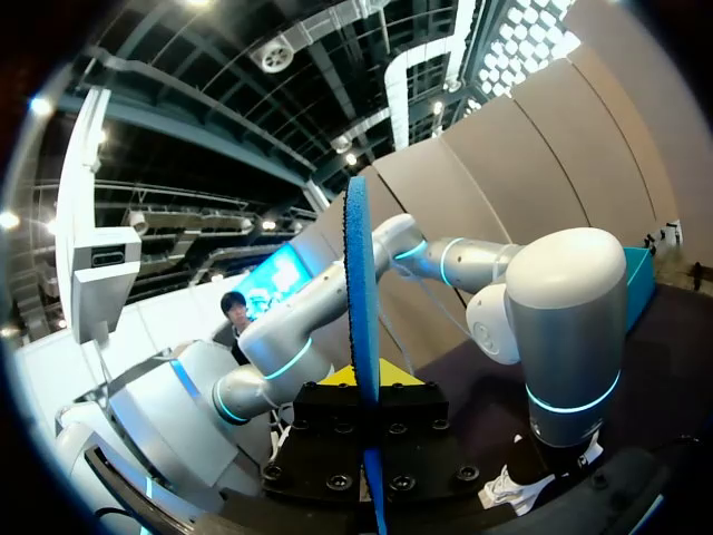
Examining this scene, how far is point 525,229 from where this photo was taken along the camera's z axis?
1674mm

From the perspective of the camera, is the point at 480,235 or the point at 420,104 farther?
the point at 420,104

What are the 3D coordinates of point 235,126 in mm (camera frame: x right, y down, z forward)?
(-2574, -2788, 3216)

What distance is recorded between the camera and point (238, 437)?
0.36 m

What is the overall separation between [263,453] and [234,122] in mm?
4792

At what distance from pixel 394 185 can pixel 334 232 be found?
2.233 feet

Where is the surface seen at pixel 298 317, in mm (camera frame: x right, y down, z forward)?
(-133, 76, 401)

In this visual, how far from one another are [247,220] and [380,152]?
4.15 meters

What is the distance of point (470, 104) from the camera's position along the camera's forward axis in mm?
4412

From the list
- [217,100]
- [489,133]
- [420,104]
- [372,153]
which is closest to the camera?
[489,133]

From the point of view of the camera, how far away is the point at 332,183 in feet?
21.77

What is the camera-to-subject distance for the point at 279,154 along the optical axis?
479.6 centimetres

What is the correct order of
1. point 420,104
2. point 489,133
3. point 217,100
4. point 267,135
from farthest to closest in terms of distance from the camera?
point 420,104 → point 267,135 → point 217,100 → point 489,133

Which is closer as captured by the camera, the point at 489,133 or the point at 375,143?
the point at 489,133

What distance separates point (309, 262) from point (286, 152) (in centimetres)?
408.5

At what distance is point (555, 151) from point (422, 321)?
187.3 cm

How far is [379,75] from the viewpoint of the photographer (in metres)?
3.57

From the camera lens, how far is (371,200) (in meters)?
1.70

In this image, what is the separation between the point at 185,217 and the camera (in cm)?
363.2

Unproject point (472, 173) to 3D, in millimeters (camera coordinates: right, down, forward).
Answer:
(856, -858, 1732)

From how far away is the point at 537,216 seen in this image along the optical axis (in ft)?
5.18

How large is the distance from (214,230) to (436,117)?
6.59 metres

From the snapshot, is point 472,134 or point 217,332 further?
point 217,332
